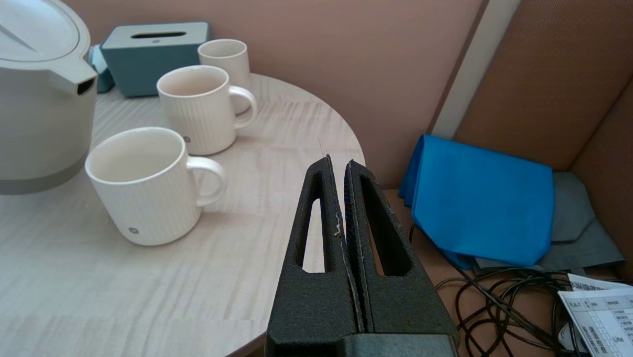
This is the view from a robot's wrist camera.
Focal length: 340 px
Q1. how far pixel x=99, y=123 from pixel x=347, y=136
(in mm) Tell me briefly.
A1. That's roughly 406 mm.

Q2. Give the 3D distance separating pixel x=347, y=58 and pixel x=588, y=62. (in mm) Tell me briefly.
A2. Around 455 mm.

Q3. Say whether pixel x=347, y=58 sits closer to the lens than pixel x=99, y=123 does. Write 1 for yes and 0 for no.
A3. 0

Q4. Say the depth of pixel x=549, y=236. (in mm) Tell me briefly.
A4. Looks like 684 mm.

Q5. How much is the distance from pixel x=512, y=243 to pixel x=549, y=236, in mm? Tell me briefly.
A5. 86 mm

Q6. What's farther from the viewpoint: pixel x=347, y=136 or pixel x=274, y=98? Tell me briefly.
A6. Pixel x=274, y=98, it's more distant.

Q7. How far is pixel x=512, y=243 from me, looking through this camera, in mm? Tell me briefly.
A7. Maybe 674 mm.

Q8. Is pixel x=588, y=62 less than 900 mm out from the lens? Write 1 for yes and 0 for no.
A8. 1

